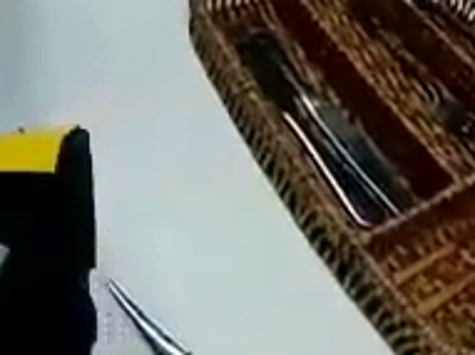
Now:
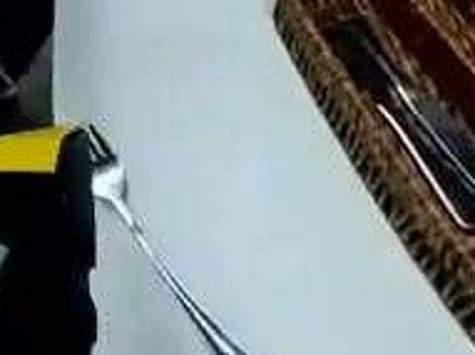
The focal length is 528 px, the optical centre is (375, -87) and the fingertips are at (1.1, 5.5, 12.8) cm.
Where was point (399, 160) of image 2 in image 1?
[300, 162]
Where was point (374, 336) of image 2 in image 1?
[284, 322]
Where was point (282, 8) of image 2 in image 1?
[194, 22]
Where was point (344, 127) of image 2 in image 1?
[251, 133]
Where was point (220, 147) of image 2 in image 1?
[140, 150]
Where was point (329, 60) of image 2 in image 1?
[237, 71]
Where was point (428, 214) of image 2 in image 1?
[327, 211]
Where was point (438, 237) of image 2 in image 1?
[336, 231]
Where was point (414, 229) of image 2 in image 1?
[315, 225]
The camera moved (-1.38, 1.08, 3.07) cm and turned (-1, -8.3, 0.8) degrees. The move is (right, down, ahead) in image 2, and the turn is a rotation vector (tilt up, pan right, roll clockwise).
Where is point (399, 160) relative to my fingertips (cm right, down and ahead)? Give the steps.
In image 1: (300, 162)
Lens distortion: too large to triangulate
Depth by eye ≈ 25.7 cm
Right of the camera ≈ 1.2 cm
Down from the camera ≈ 13.1 cm
From the fingertips = (right, down, depth) - fingertips = (1.2, 13.1, 25.7) - (1.1, 5.5, 12.8) = (0.1, 7.6, 12.9) cm
Is that point where the fingertips would close? no
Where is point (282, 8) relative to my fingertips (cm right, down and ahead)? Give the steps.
In image 1: (194, 22)
Lens distortion: too large to triangulate
Depth by eye ≈ 38.1 cm
Right of the camera ≈ -6.9 cm
Down from the camera ≈ 7.1 cm
From the fingertips = (right, down, depth) - fingertips = (-6.9, 7.1, 38.1) - (1.1, 5.5, 12.8) = (-8.0, 1.6, 25.3) cm
Is that point where the fingertips would close? no
